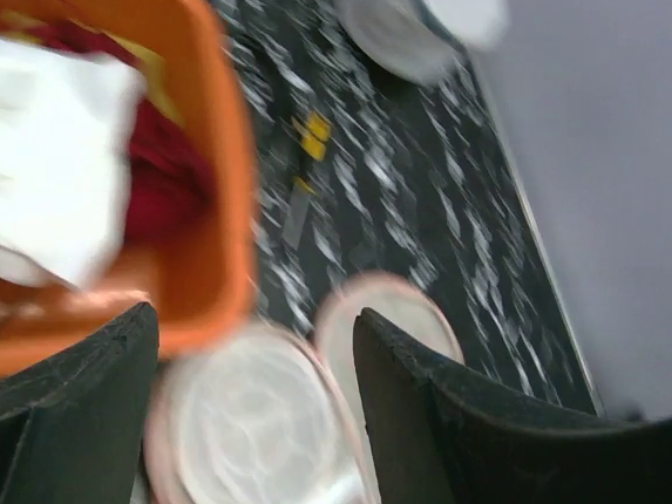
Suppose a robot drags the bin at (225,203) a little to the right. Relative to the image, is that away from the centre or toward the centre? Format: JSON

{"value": "toward the centre"}

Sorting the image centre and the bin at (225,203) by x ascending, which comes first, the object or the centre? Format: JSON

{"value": "the object"}

